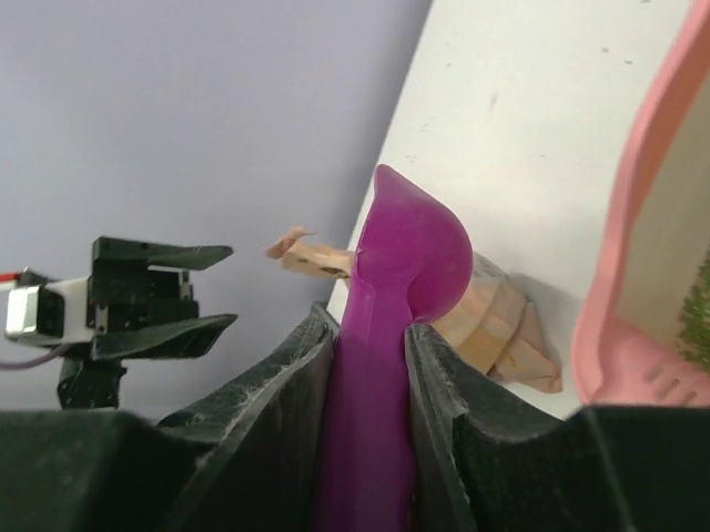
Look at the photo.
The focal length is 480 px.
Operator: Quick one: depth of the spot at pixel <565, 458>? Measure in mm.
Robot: Approximately 34mm.
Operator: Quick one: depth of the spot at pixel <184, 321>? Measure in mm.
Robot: Approximately 448mm.
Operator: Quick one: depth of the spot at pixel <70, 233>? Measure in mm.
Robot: Approximately 782mm.
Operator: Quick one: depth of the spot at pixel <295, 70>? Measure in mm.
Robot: Approximately 828mm.
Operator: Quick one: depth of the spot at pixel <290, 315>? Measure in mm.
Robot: Approximately 990mm.
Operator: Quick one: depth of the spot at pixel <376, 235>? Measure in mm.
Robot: Approximately 185mm.
